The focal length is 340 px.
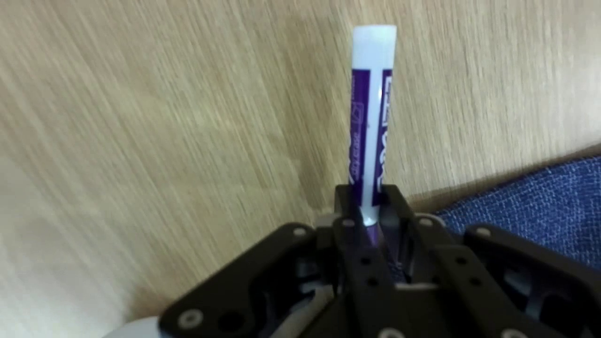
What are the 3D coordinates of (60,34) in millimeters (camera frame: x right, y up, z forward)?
(-116, 65, 164)

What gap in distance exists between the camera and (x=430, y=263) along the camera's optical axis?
0.334ft

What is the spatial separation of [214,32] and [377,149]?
9.5 centimetres

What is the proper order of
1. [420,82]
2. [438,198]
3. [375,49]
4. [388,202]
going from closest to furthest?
[375,49]
[388,202]
[420,82]
[438,198]

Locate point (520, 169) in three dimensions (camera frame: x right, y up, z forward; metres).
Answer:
(0.121, 0.000, 0.192)

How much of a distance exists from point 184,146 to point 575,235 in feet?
0.758

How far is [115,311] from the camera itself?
0.228 metres

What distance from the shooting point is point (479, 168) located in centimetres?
19.1

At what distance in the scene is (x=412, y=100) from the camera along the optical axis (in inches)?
6.96

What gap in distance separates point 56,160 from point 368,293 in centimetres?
18.6

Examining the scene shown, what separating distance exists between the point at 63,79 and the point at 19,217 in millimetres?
91

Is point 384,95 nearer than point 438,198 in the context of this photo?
Yes

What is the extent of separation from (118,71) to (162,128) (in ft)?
0.111

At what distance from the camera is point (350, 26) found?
16.3 cm

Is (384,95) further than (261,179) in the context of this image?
No

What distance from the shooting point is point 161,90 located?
0.174 m

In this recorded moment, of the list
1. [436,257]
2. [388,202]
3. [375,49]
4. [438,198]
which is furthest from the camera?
[438,198]

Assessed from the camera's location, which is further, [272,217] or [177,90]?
[272,217]

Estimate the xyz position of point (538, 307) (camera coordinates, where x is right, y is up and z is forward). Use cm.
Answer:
(7.0, -4.1, 10.2)

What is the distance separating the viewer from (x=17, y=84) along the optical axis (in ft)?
0.568

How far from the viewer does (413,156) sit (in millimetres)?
188

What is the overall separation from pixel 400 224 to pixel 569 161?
0.125 m

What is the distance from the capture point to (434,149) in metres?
0.186
